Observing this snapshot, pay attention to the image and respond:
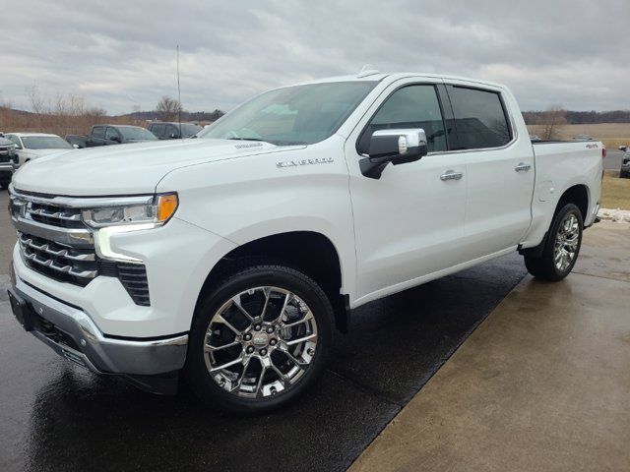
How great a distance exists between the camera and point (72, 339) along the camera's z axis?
2.43 metres

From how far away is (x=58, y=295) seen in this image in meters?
2.44

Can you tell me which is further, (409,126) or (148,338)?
(409,126)

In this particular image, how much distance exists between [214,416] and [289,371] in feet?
1.62

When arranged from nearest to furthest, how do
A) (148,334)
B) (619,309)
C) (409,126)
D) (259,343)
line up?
1. (148,334)
2. (259,343)
3. (409,126)
4. (619,309)

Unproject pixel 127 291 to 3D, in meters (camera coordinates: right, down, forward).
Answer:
(-0.86, 0.25, 2.26)

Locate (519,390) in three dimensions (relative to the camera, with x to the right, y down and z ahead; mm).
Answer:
(1262, 958, 3049)

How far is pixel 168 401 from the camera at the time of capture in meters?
2.96

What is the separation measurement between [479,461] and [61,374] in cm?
264

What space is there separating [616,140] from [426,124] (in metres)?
80.5

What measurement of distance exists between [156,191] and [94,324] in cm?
68

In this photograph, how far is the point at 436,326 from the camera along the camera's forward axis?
13.4 ft

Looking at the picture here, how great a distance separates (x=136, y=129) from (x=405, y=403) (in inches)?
698

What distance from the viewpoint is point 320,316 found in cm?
287

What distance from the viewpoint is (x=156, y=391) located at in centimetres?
244

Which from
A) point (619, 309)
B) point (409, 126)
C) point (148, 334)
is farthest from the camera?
point (619, 309)

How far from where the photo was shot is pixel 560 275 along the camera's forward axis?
5211mm

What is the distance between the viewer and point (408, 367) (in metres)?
3.38

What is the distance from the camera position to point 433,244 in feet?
11.5

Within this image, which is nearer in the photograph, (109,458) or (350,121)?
(109,458)

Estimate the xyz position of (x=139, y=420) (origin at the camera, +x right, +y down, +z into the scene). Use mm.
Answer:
(-986, 1036, 2770)

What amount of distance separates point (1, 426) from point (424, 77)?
11.5 feet
